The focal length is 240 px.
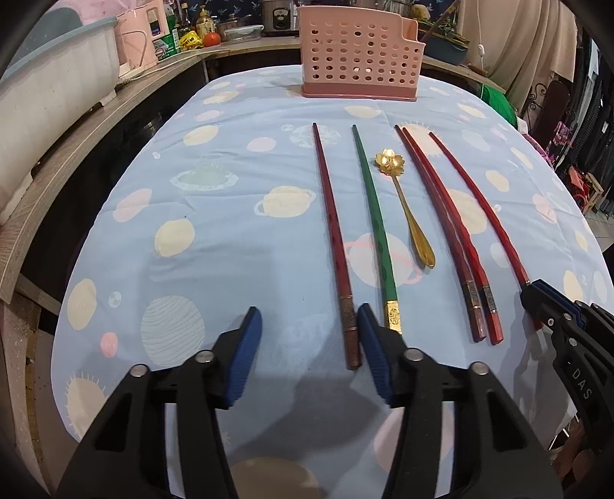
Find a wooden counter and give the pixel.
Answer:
(96,127)

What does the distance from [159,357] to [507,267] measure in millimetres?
253

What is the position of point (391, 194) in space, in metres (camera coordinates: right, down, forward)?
(0.067, -0.043, 0.176)

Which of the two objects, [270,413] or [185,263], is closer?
[270,413]

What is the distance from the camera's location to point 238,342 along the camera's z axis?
87mm

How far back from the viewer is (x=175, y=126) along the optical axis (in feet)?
0.875

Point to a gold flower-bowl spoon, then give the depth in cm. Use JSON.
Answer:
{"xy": [406, 207], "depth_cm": 16.8}

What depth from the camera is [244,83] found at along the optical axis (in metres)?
0.356

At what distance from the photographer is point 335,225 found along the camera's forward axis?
0.157 metres

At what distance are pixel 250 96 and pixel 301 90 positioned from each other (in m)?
0.081

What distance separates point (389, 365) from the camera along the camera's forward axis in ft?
0.244

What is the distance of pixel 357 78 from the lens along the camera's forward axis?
27.2 cm

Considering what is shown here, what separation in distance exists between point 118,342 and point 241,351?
0.108 m

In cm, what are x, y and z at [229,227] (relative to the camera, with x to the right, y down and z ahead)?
(-5.6, -1.6, 16.1)

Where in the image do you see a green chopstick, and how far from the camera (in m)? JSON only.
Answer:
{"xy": [374, 222], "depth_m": 0.158}

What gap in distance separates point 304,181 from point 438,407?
0.173m

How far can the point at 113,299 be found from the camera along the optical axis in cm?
12.9

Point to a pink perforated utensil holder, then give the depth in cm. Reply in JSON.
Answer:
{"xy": [358, 53], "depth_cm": 23.5}

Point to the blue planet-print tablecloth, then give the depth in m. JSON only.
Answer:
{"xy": [230, 230], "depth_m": 0.160}

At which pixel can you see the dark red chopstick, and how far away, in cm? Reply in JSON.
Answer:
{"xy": [334, 238], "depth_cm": 15.2}

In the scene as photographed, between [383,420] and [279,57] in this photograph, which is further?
[279,57]

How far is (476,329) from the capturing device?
111 millimetres

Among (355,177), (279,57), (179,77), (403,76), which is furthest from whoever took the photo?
(279,57)
